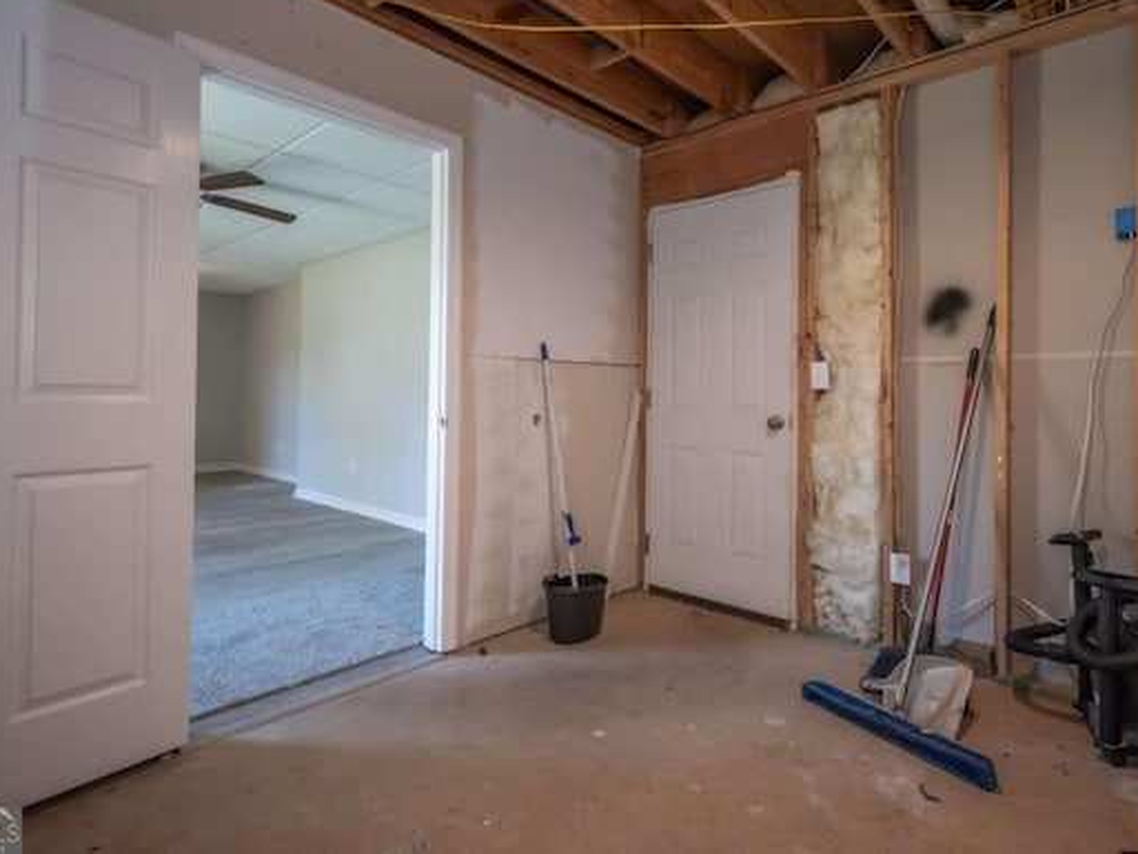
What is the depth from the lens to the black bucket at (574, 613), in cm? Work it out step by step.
Edge pixels: (576, 574), (576, 643)
True span parallel to the image plane ~ 29.6 cm
Span in the image = 643 - 574 = 69 px
Focal length ~ 650 px
Distance from the camera = focal length * true span / span in the image = 650 * 29.6 / 69 = 278.8 cm
